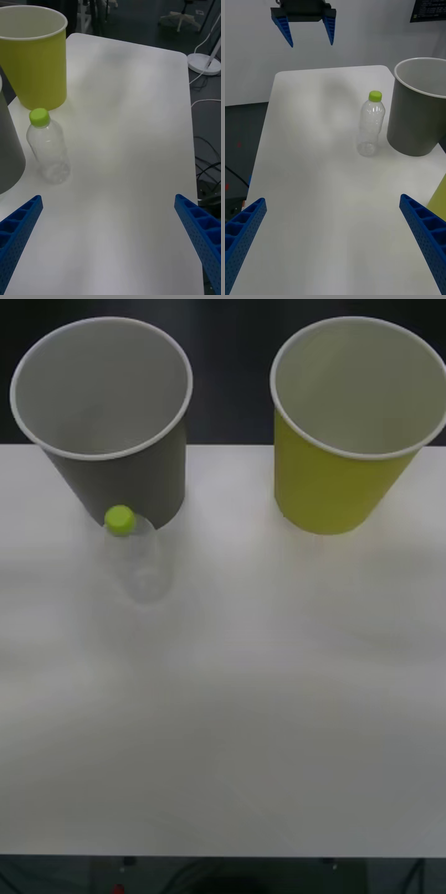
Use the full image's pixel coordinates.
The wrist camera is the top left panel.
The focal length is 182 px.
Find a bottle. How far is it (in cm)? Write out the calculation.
Location: (49, 149)
Edge pixels: (32, 152), (63, 139)
Span in the image = √((63 − 32)² + (152 − 139)²) = 34 px
Actual span ≈ 6.0 cm
Distance from the camera = focal length × actual span / span in the image = 182 × 6.0 / 34 = 32.1 cm
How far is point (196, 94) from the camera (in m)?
2.004
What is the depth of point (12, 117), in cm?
56.1
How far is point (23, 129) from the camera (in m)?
0.537
